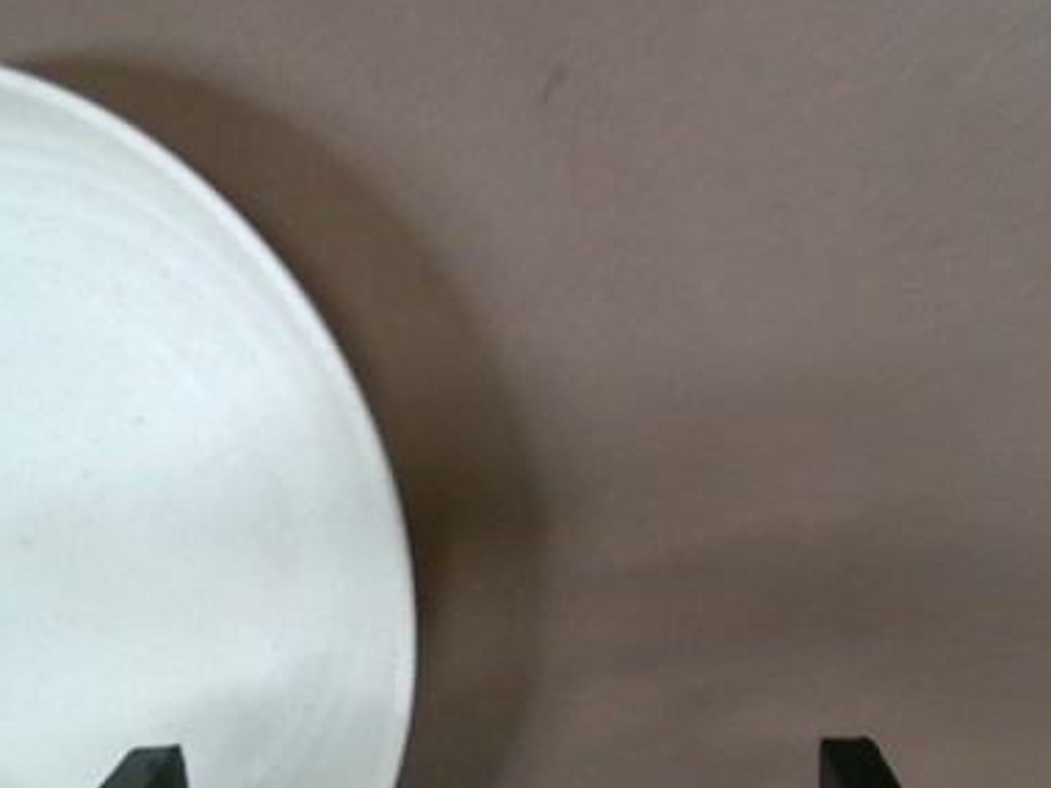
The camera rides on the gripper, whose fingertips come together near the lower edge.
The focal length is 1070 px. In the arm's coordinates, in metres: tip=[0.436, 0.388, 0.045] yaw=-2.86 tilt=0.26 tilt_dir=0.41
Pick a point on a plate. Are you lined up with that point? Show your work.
Plate: pixel (45, 499)
Where the gripper would land: (576, 651)
Error right in the picture ≈ -0.116 m
Error up in the picture ≈ 0.024 m
Picture right, in the arm's axes = (cos(yaw), sin(yaw)) = (cos(-2.86), sin(-2.86)) = (-0.961, -0.278)
Picture up, in the arm's axes = (-sin(yaw), cos(yaw)) = (0.278, -0.961)
Move = error right × picture right + error up × picture up = -0.116 × (-0.961, -0.278) + 0.024 × (0.278, -0.961) = (0.118, 0.009) m
Target = tip + move = (0.436, 0.388) + (0.118, 0.009) = (0.554, 0.397) m
Distance to move = √(0.118² + 0.009²) = 0.118 m
Lined up (within 0.02 m)? 0.118 ≥ 0.02, so no
